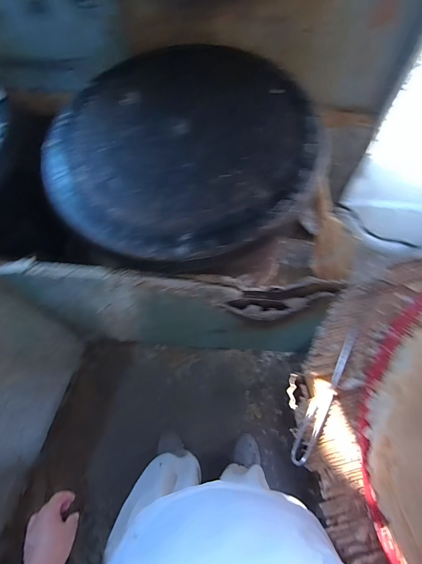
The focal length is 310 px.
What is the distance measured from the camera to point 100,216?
61.3 centimetres

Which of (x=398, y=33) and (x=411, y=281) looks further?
(x=398, y=33)

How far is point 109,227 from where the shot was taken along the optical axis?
23.84 inches

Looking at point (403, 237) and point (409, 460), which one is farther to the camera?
point (403, 237)

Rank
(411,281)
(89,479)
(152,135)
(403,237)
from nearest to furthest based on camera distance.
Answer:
(411,281)
(152,135)
(89,479)
(403,237)

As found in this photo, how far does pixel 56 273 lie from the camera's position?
0.70 m

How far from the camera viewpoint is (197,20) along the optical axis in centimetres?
82.2

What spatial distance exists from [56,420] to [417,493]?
112.0cm

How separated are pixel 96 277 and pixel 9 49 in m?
0.83

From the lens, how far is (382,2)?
0.72 m

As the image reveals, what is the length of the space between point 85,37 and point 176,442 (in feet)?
4.46

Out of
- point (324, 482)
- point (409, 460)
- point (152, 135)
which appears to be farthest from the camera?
point (152, 135)

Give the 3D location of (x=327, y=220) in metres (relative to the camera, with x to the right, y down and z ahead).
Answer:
(0.455, -0.242, 1.196)

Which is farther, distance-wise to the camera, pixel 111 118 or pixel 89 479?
pixel 89 479

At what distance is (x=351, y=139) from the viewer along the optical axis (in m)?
1.07

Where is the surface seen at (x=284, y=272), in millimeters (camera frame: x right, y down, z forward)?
(307, -40, 1287)

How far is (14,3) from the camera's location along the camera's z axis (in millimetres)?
863

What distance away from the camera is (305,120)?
0.68 metres

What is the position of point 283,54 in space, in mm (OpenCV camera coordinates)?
(211, -666, 888)

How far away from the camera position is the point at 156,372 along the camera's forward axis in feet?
3.97

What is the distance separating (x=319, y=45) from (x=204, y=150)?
1.743ft

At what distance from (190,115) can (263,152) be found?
0.614 ft

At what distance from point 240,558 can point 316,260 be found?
1.09 meters
